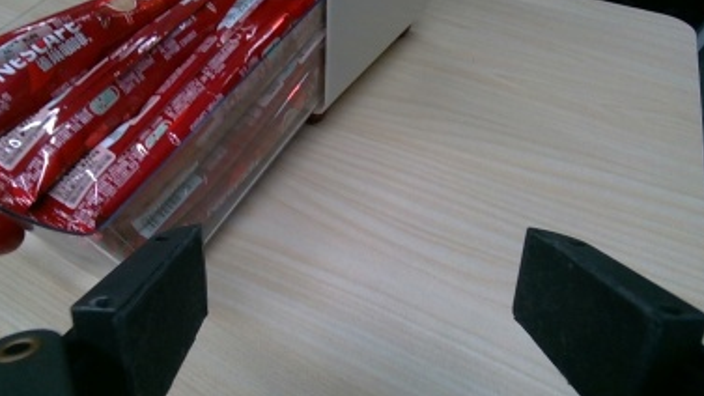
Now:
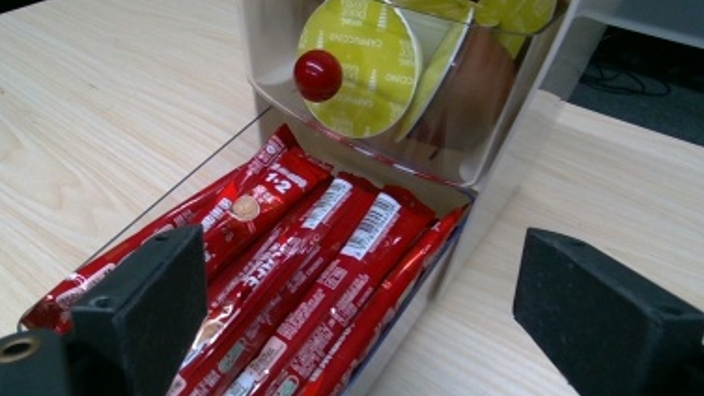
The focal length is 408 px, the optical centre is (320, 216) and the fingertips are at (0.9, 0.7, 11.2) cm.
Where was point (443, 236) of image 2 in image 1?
[308, 4]
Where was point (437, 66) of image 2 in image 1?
out of view
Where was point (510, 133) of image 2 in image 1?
out of view
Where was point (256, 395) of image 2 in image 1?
[132, 135]
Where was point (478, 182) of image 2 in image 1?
out of view
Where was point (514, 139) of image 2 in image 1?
out of view
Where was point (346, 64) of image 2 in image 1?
out of view
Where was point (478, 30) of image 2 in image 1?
out of view
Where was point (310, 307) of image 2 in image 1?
[183, 68]
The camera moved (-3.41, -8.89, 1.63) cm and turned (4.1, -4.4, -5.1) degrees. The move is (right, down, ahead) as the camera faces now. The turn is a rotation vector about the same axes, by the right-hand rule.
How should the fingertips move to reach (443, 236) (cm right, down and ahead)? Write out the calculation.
In image 1: (308, 4)
Lens distortion: small
Without the rotation = (308, 4) rotated by (-4.1, 4.4, 5.1) degrees = (356, 40)
Shift in y = 40 - 236 = -196 px
Pixels from centre = 40 - 216 = -176 px
Depth = (focal length × move down - pixels from centre × move ahead) / shift = (408 × (-8.89) - (-176) × 1.63) / (-196) = (-3627.12 - (-286.88)) / (-196) = -3340.24 / (-196) = 17.0 cm
Right of the camera = (x - centre x) × depth / focal length = (443 - 320) × 17.0 / 408 = 5.1 cm
Down from the camera = (y - centre y) × depth / focal length = (236 - 216) × 17.0 / 408 = 0.8 cm
From the fingertips = (right, down, depth) - fingertips = (5.1, 0.8, 17.0) - (0.9, 0.7, 11.2) = (4.2, 0.1, 5.8) cm
Between the fingers? no
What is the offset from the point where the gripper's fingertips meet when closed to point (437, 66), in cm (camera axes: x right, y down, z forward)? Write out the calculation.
In image 1: out of view, so can't triangulate
Depth ≈ 13.9 cm
Right of the camera = (x - centre x) × depth / focal length = (437 - 320) × 13.9 / 408 = 4.0 cm
Down from the camera = (y - centre y) × depth / focal length = (66 - 216) × 13.9 / 408 = -5.1 cm
From the fingertips = (right, down, depth) - fingertips = (4.0, -5.1, 13.9) - (0.9, 0.7, 11.2) = (3.1, -5.8, 2.7) cm
Between the fingers? no
